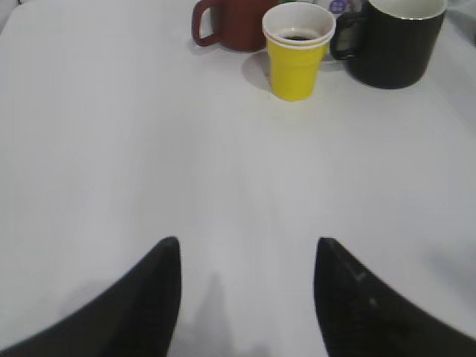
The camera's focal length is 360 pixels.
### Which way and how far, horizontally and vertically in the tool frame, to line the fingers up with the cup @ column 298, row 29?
right: 2.4 inches, then up: 2.8 inches

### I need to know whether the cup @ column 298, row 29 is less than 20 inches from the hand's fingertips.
yep

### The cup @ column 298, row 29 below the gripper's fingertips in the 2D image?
nope

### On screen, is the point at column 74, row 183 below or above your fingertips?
above

